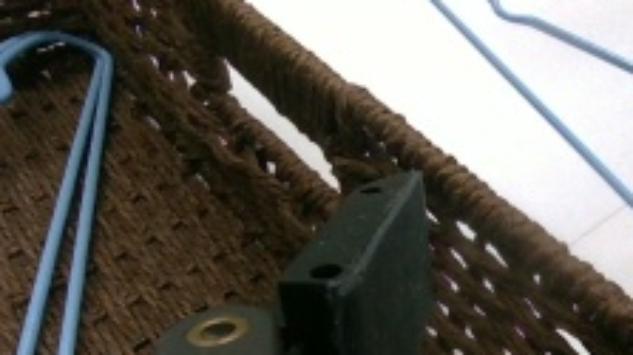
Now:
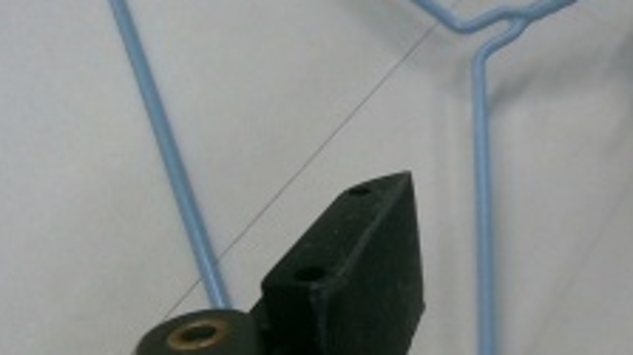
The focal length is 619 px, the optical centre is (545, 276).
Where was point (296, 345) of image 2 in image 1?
on the gripper
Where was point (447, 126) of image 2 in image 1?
out of view
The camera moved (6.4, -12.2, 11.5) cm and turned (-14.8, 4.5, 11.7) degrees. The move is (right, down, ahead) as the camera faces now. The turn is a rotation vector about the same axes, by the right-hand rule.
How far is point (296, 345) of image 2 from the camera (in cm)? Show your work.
Same point in image 1: it moves with the camera, so can't triangulate
Estimated depth ~ 7.9 cm
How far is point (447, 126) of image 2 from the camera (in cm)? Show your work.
Same point in image 1: out of view, so can't triangulate
Estimated depth ~ 21.0 cm
